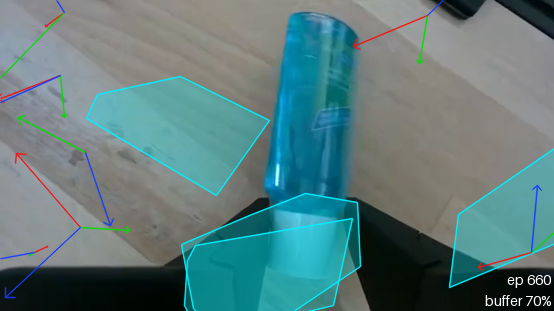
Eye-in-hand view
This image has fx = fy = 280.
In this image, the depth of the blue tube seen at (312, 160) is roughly 0.09m.
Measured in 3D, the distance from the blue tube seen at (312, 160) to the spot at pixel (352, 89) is 0.03m.
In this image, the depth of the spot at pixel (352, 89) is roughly 0.10m.
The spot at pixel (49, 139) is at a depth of 0.11m.
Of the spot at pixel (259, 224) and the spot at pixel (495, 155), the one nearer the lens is the spot at pixel (259, 224).
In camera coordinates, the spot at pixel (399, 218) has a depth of 0.11m.
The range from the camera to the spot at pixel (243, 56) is 0.12m.
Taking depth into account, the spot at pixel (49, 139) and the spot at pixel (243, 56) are 0.08m apart.
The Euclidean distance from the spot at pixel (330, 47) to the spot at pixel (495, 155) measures 0.09m.
